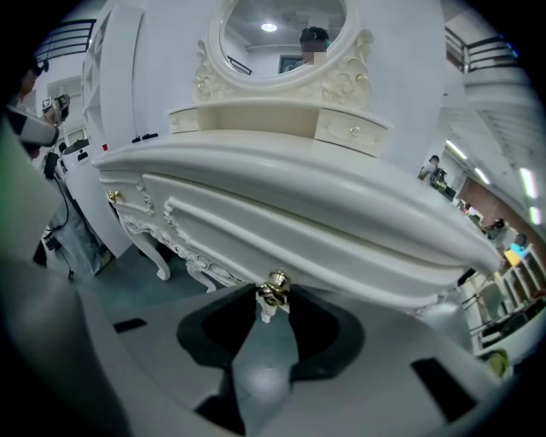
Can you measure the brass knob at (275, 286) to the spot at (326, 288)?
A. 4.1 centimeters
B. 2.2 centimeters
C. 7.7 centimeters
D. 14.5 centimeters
A
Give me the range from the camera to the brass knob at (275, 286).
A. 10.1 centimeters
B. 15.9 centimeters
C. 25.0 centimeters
A
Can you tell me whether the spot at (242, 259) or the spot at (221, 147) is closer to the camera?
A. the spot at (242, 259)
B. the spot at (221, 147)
B
